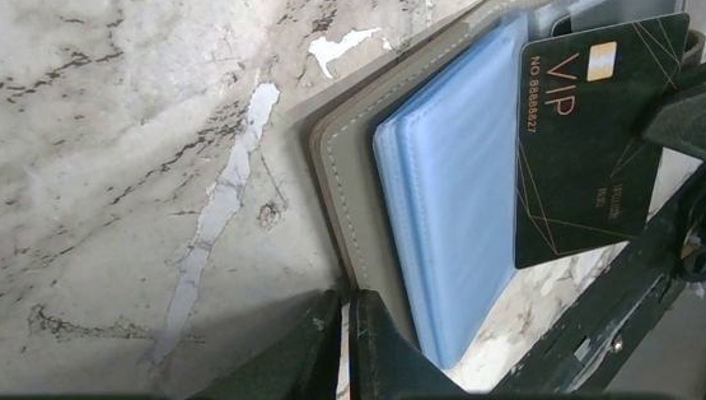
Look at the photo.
[request] Which is further off, pixel (459,301) or pixel (57,302)?
[reply] Pixel (459,301).
[request] How far back from the lens is pixel (206,311)?
[reply] Around 123 mm.
[request] For this photo, is pixel (257,31) or pixel (500,96) closer to the camera?
[reply] Pixel (257,31).
[request] How far is pixel (541,116) from where the picture was taken?
[reply] Around 170 mm.
